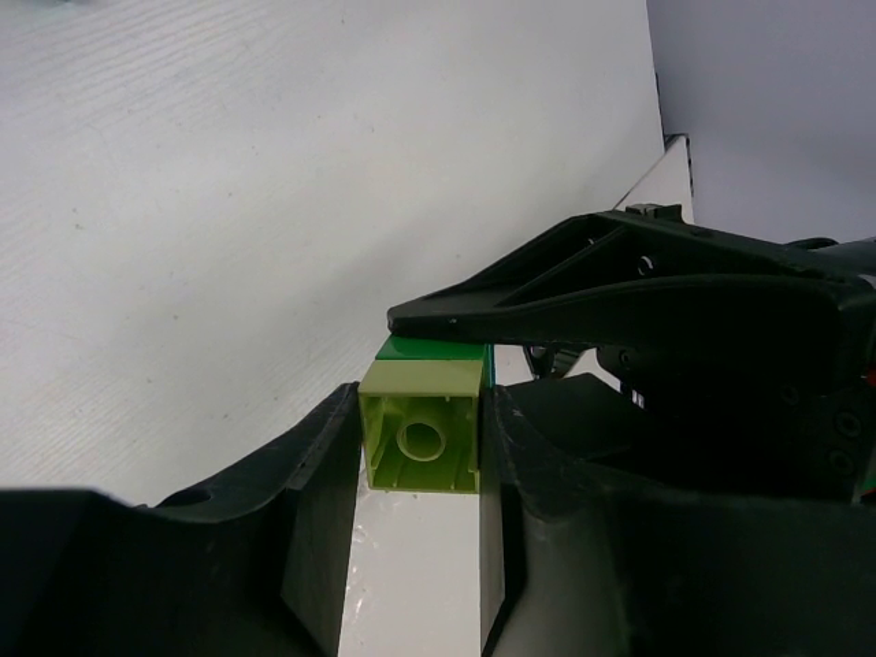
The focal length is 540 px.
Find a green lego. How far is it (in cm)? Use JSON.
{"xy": [420, 386], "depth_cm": 13.5}
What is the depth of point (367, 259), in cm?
39.4
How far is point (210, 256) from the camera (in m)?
0.315
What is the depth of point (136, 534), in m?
0.043
